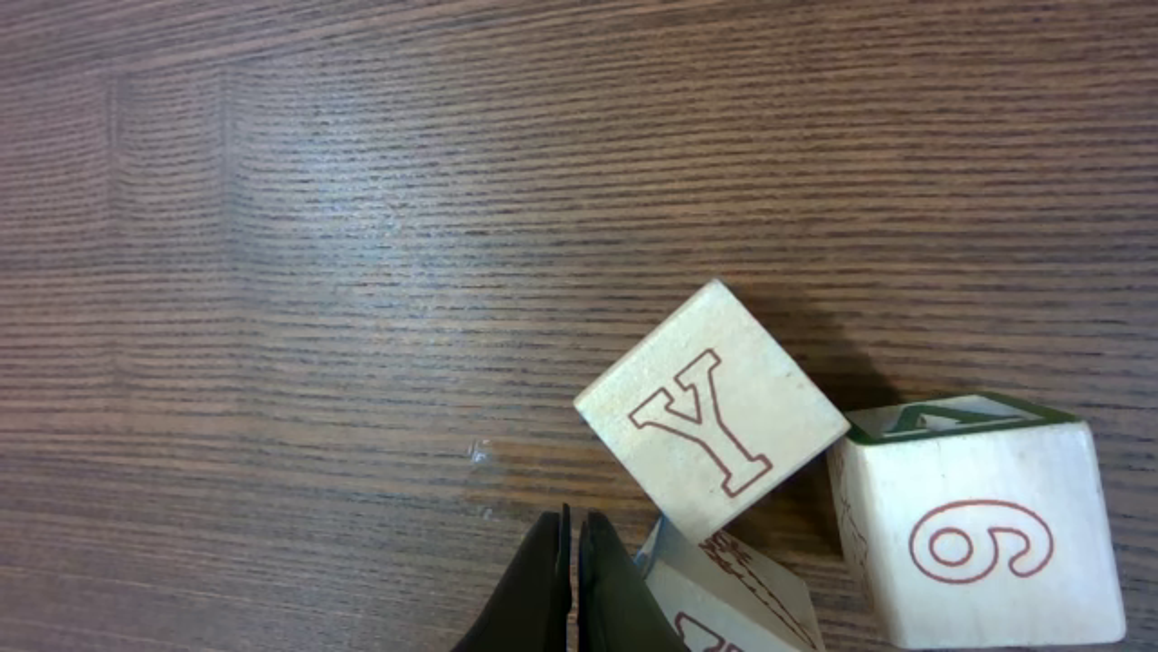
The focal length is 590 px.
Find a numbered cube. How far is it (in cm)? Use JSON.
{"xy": [706, 408], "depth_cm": 8.9}
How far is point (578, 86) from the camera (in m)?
0.122
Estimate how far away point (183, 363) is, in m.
0.148
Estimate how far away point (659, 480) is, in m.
0.091
